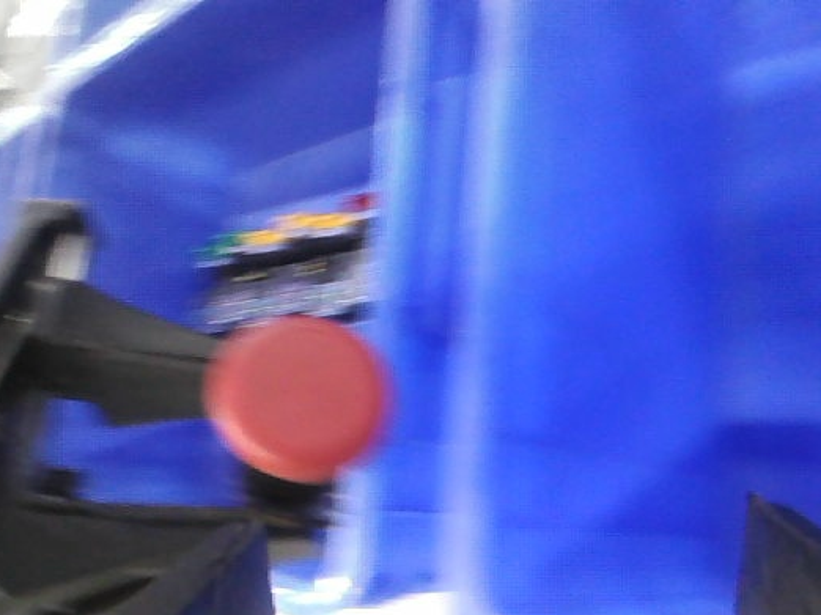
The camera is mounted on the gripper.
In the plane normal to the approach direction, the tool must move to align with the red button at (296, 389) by 45 millimeters left and 5 millimeters up.
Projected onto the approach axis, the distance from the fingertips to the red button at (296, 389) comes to 58 millimeters.
